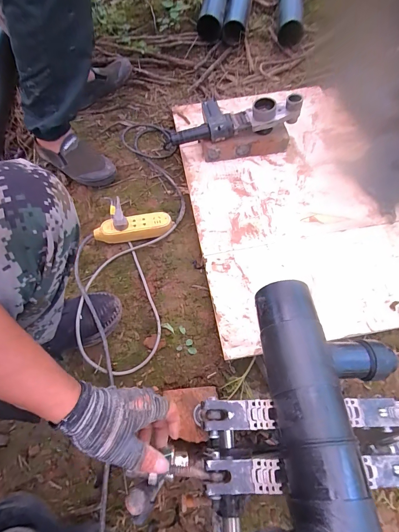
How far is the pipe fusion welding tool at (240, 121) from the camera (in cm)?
77.2
